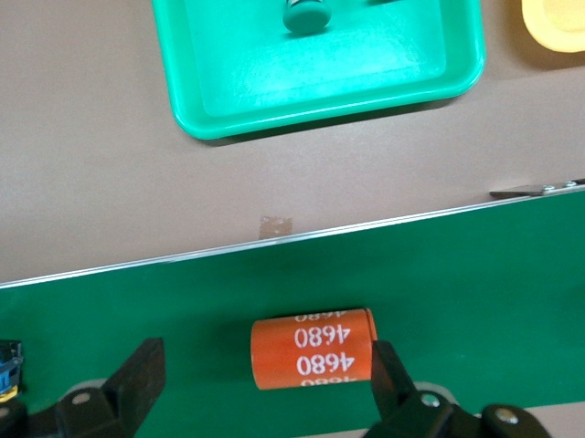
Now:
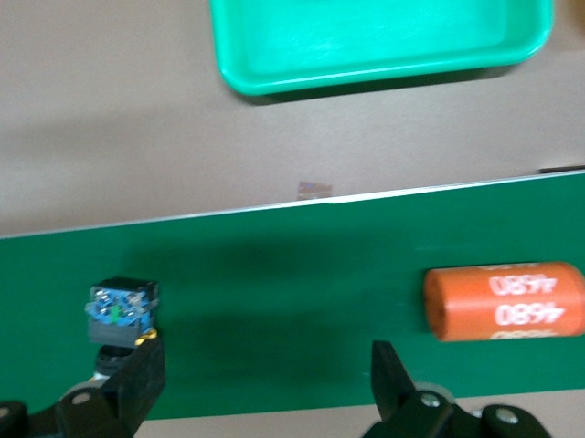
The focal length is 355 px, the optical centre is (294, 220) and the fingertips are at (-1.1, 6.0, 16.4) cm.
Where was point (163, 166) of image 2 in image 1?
[129, 209]
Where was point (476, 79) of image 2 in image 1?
[422, 110]
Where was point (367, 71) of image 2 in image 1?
[316, 111]
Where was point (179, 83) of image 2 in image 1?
[140, 129]
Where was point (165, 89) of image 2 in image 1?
[127, 136]
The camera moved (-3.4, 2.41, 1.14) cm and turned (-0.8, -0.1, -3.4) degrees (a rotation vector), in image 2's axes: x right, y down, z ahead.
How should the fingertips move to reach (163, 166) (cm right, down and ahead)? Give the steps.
Same point in image 1: (129, 209)
Lens distortion: small
Corrected for the turn = (129, 209) rotated by (0.8, 0.1, 3.4) degrees = (131, 194)
Disparity in x = 131 - 163 = -32 px
Pixels from centre = 131 - 294 = -163 px
Depth = (focal length * move right - pixels from centre * move ahead) / disparity = (355 * (-3.4) - (-163) * 1.14) / (-32) = (-1207 - (-185.82)) / (-32) = -1021.18 / (-32) = 31.9 cm
Right of the camera = (x - centre x) * depth / focal length = (163 - 294) * 31.9 / 355 = -11.8 cm
Down from the camera = (y - centre y) * depth / focal length = (166 - 220) * 31.9 / 355 = -4.9 cm
From the fingertips = (right, down, depth) - fingertips = (-11.8, -4.9, 31.9) - (-1.1, 6.0, 16.4) = (-10.7, -10.9, 15.5) cm
Would closing now pinch that exact spot? no
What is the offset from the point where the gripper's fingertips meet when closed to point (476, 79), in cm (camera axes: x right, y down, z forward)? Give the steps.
Same point in image 1: (422, 110)
Lens distortion: small
Corrected for the turn = (422, 110) rotated by (0.8, 0.1, 3.4) degrees = (430, 112)
Disparity in x = 430 - 476 = -46 px
Pixels from centre = 430 - 294 = 136 px
Depth = (focal length * move right - pixels from centre * move ahead) / disparity = (355 * (-3.4) - 136 * 1.14) / (-46) = (-1207 - 155.04) / (-46) = -1362.04 / (-46) = 29.6 cm
Right of the camera: about 15.3 cm
Down from the camera: about -11.9 cm
From the fingertips = (right, down, depth) - fingertips = (15.3, -11.9, 29.6) - (-1.1, 6.0, 16.4) = (16.4, -17.9, 13.2) cm
Would closing now pinch that exact spot? no
